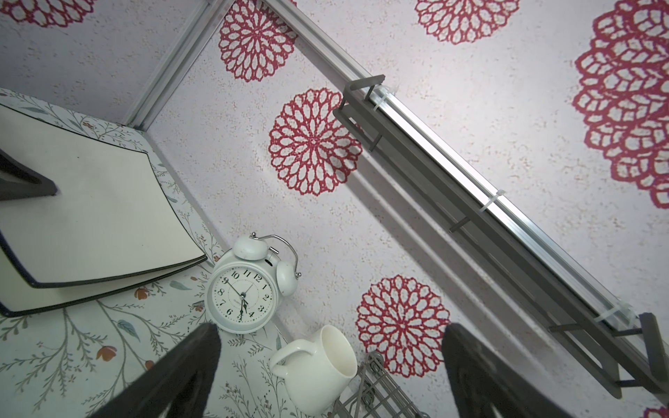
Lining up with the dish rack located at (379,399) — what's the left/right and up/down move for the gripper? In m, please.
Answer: right 0.085 meters; down 0.397 meters
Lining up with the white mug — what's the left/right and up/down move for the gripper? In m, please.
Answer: left 0.020 meters; down 0.261 meters
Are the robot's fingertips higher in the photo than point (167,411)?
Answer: yes
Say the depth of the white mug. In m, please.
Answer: 0.336 meters
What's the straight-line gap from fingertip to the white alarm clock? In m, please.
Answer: 0.273 meters
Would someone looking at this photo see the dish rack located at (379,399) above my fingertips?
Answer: no
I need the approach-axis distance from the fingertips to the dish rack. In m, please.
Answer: 0.171 meters
